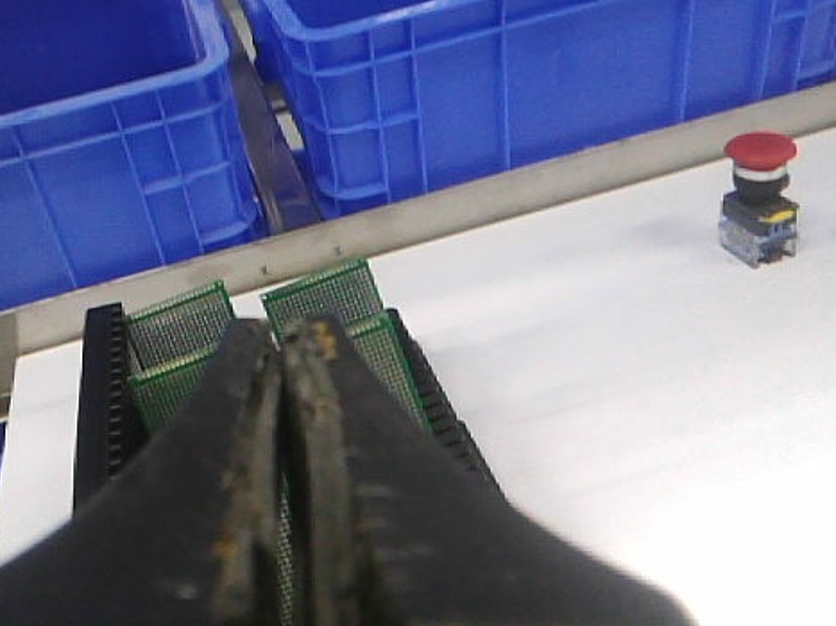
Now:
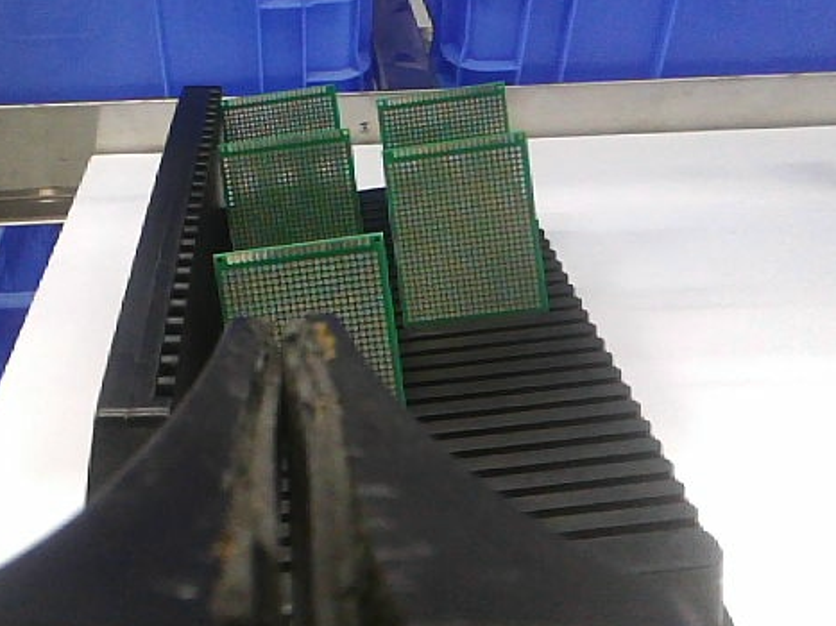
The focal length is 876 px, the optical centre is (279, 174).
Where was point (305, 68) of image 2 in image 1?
[197, 233]
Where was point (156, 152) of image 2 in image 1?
[77, 341]
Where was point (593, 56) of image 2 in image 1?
[449, 162]
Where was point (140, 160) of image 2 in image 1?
[63, 351]
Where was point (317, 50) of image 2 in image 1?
[206, 213]
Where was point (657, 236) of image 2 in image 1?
[534, 332]
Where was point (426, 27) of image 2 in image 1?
[301, 150]
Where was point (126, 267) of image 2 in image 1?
[70, 480]
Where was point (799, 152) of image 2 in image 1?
[642, 211]
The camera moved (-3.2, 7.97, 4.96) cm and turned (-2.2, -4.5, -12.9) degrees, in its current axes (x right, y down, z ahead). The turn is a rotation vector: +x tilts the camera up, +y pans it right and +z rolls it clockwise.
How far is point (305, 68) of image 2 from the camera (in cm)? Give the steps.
In image 1: (197, 233)
Lens distortion: small
With the camera's turn undone = (197, 233) rotated by (2.2, 4.5, 12.9) degrees = (258, 187)
Shift in y = 187 - 68 = 119 px
Pixels from centre = 187 - 174 = 13 px
Depth = (focal length * move down - pixels from centre * move ahead) / shift = (876 * 7.97 - 13 * 4.96) / 119 = (6981.72 - 64.48) / 119 = 6917.24 / 119 = 58.1 cm
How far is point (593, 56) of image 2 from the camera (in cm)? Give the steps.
In image 1: (449, 162)
Lens distortion: small
With the camera's turn undone = (449, 162) rotated by (2.2, 4.5, 12.9) degrees = (523, 175)
Shift in y = 175 - 56 = 119 px
Pixels from centre = 175 - 174 = 1 px
Depth = (focal length * move down - pixels from centre * move ahead) / shift = (876 * 7.97 - 1 * 4.96) / 119 = (6981.72 - 4.96) / 119 = 6976.76 / 119 = 58.6 cm
